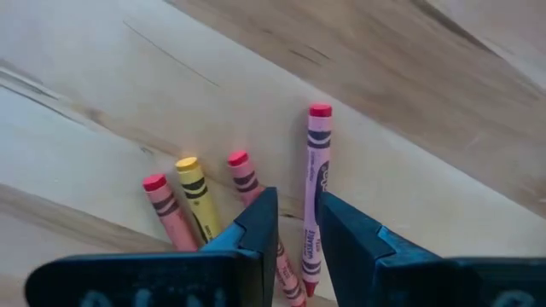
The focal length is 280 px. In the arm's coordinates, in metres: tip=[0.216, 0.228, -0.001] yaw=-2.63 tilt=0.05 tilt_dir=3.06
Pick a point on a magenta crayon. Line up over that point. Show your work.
Magenta crayon: pixel (316, 162)
Where the gripper would land: (302, 190)
Gap right in the picture ≈ 0.004 m
Gap up in the picture ≈ 0.015 m
Picture right, in the arm's axes = (cos(yaw), sin(yaw)) = (cos(-2.63), sin(-2.63)) = (-0.872, -0.490)
Picture up, in the arm's axes = (-sin(yaw), cos(yaw)) = (0.490, -0.872)
Move = gap right × picture right + gap up × picture up = 0.004 × (-0.872, -0.490) + 0.015 × (0.490, -0.872) = (0.004, -0.015) m
Target = tip + move = (0.216, 0.228) + (0.004, -0.015) = (0.220, 0.213) m
Distance to move = √(0.004² + (-0.015)²) = 0.016 m
Already lined up (within 0.02 m)? 0.016 < 0.02, so yes
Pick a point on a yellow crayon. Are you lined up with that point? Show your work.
Yellow crayon: pixel (194, 192)
Where the gripper would land: (302, 190)
Gap right in the picture ≈ -0.042 m
Gap up in the picture ≈ 0.004 m
Picture right, in the arm's axes = (cos(yaw), sin(yaw)) = (cos(-2.63), sin(-2.63)) = (-0.872, -0.490)
Picture up, in the arm's axes = (-sin(yaw), cos(yaw)) = (0.490, -0.872)
Move = gap right × picture right + gap up × picture up = -0.042 × (-0.872, -0.490) + 0.004 × (0.490, -0.872) = (0.039, 0.017) m
Target = tip + move = (0.216, 0.228) + (0.039, 0.017) = (0.255, 0.245) m
Distance to move = √(0.039² + 0.017²) = 0.043 m
Lined up (within 0.02 m)? 0.043 ≥ 0.02, so no
